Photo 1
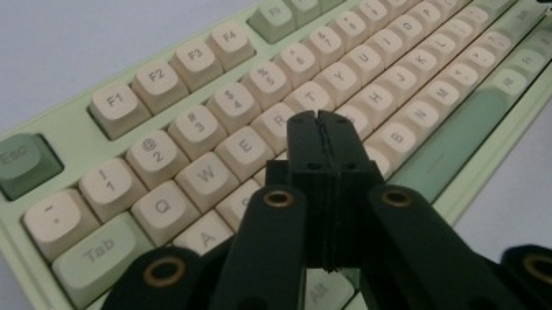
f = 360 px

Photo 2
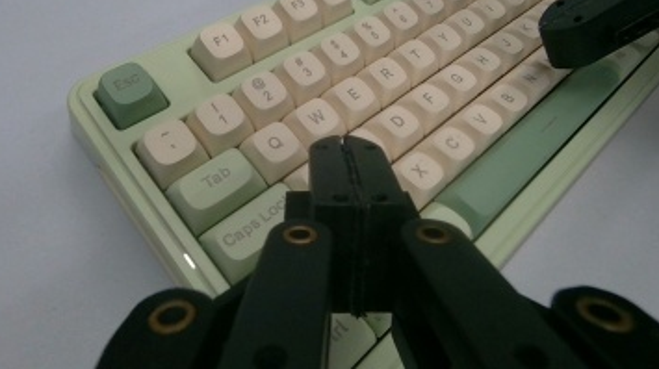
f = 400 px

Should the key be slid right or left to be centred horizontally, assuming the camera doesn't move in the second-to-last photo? Right
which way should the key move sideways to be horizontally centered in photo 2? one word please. Right
